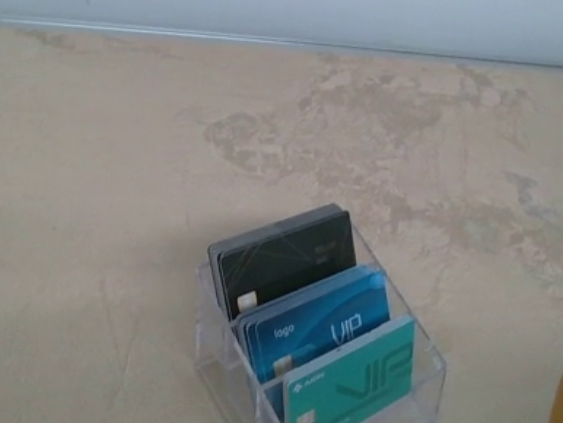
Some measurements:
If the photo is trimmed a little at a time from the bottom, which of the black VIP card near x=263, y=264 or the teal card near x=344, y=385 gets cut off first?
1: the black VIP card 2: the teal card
2
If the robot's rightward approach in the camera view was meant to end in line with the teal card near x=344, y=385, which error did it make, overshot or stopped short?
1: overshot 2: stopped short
2
